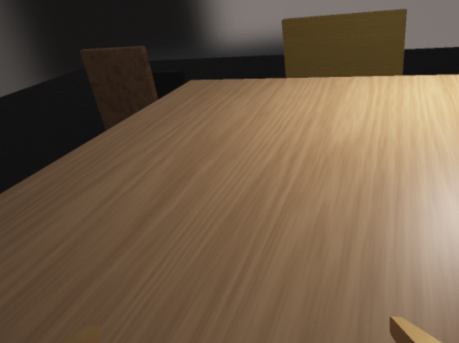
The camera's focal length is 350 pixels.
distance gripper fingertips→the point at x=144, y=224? 9.5 in.
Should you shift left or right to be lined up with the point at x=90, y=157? Left.
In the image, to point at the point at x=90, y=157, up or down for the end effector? Up.
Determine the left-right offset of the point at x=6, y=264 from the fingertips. 8.1 in left.
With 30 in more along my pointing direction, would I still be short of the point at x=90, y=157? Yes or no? No.
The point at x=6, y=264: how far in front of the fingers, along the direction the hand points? 7.6 in.
